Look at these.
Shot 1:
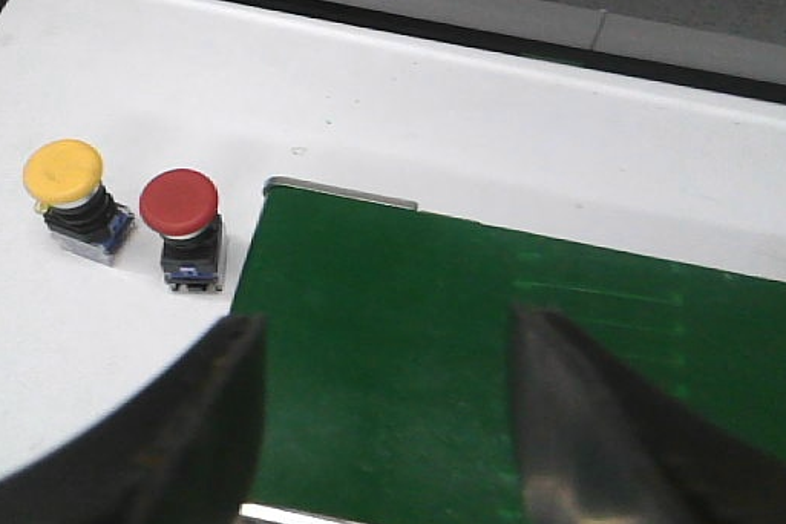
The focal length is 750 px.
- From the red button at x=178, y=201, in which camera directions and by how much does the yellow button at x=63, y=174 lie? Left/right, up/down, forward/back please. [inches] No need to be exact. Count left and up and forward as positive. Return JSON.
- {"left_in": 2, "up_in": 1, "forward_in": 0}
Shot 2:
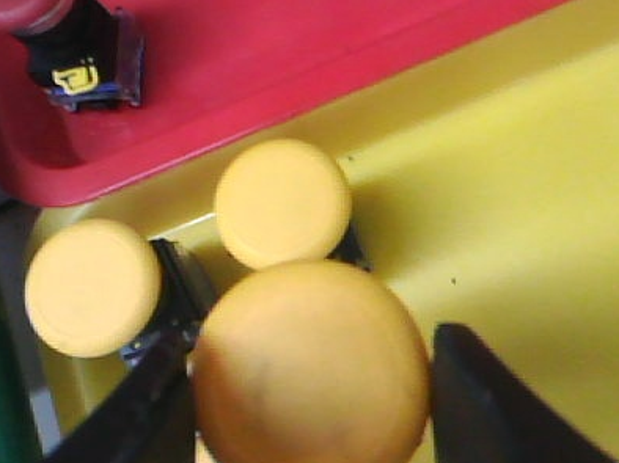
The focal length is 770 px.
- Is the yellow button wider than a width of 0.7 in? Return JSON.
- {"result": true}
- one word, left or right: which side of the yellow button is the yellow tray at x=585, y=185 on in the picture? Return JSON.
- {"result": "right"}
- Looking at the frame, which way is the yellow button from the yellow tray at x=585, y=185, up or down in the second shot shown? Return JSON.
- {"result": "down"}
